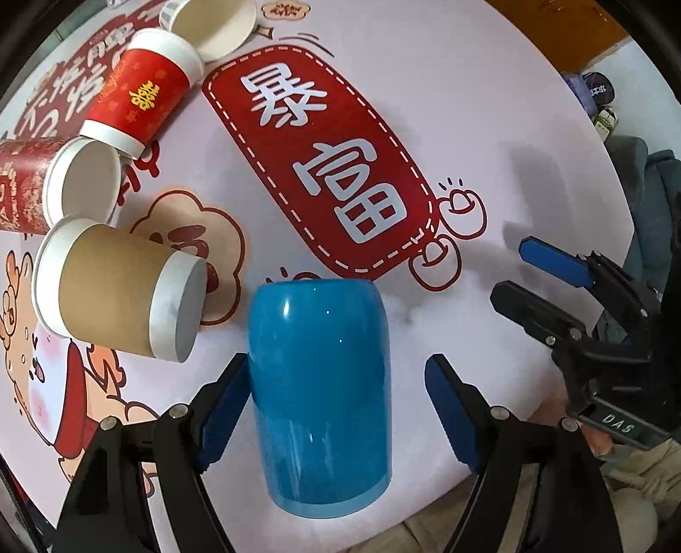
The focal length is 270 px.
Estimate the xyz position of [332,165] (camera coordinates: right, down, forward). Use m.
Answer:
(-0.005, -0.070, 0.159)

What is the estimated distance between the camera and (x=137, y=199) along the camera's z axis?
136mm

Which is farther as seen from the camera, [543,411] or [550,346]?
[543,411]

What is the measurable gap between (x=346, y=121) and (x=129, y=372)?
0.739 ft

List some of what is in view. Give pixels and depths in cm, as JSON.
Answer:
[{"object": "blue cup", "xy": [320, 394], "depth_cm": 9.1}]

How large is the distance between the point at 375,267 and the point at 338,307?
6.7cm

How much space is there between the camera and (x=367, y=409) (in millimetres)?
95

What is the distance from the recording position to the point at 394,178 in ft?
0.542

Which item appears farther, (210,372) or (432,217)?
(432,217)

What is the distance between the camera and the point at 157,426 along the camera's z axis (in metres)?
0.059

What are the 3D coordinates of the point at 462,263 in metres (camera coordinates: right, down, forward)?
(0.084, -0.009, 0.170)

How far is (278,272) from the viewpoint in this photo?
0.150 meters

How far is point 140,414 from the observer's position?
127 millimetres

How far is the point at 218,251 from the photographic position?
14.5 centimetres

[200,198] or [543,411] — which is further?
[543,411]

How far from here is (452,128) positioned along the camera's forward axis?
17.8cm

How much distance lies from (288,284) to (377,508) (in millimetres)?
192

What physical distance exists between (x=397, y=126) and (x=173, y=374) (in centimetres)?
22.4
